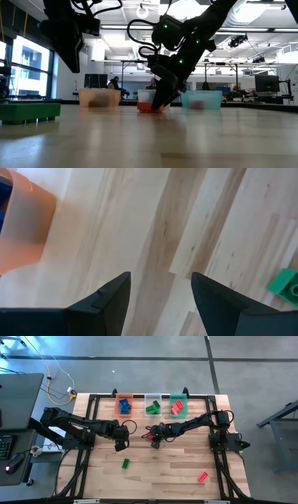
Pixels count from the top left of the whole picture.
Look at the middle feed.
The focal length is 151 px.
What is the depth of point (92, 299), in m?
0.07
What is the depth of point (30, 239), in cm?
19.6
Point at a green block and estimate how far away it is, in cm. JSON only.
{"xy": [286, 284], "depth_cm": 16.1}
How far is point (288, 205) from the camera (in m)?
0.18
